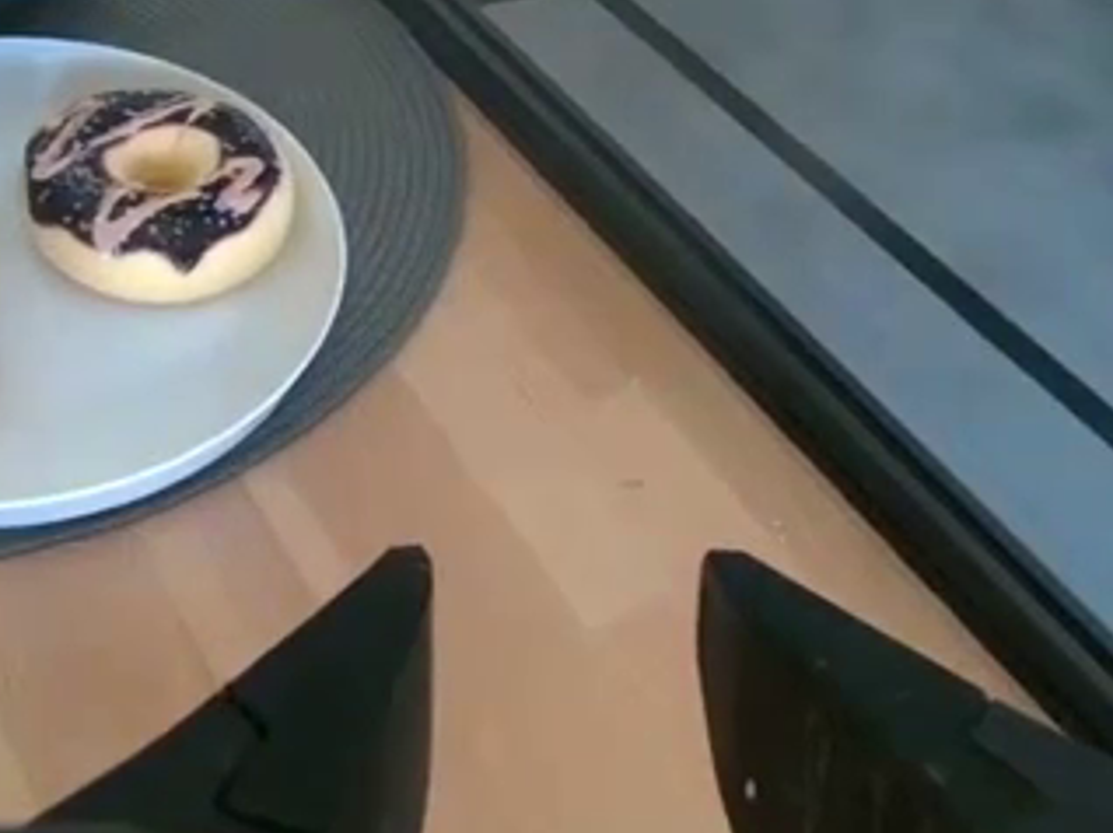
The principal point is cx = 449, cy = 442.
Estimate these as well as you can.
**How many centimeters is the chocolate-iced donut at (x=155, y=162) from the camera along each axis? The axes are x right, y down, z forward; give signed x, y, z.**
[-9.2, -8.4, 34.8]

